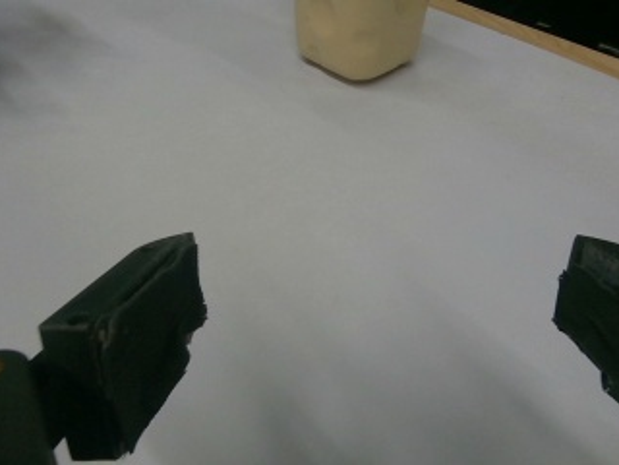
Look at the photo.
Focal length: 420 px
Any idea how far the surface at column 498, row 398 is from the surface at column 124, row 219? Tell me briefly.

Estimated: 19.9 centimetres.

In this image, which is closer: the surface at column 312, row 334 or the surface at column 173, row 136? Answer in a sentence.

It's the surface at column 312, row 334.

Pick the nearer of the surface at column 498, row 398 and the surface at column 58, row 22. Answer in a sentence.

The surface at column 498, row 398 is closer to the camera.

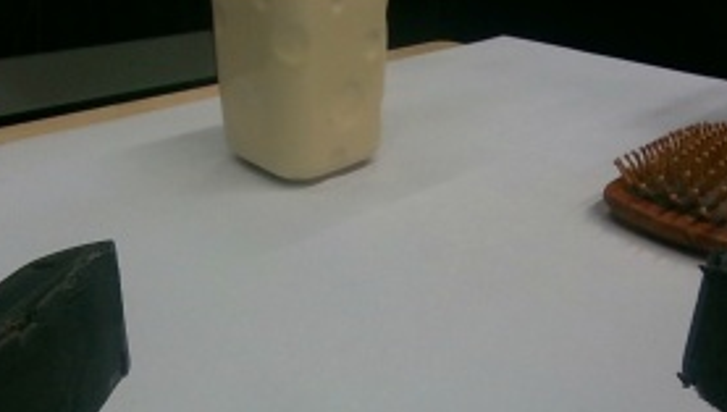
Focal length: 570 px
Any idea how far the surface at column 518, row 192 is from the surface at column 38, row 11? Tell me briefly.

Estimated: 160.1 centimetres.

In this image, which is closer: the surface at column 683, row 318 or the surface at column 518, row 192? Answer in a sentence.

It's the surface at column 683, row 318.

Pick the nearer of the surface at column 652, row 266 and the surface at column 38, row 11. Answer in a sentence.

The surface at column 652, row 266 is closer to the camera.

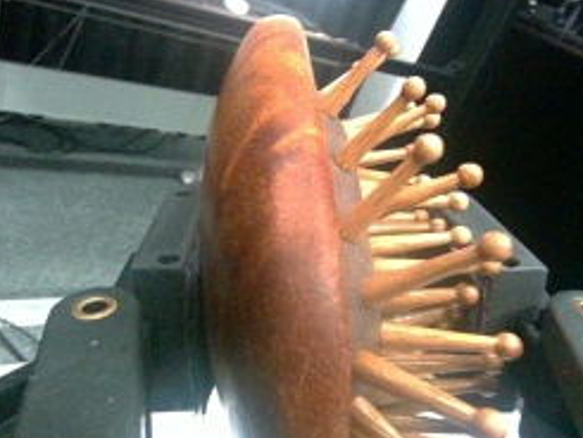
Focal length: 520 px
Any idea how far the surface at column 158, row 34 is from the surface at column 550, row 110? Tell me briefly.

Estimated: 113.4 centimetres.

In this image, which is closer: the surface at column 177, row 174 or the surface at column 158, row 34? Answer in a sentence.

It's the surface at column 158, row 34.

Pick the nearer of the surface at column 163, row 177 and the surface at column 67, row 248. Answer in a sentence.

The surface at column 67, row 248 is closer to the camera.

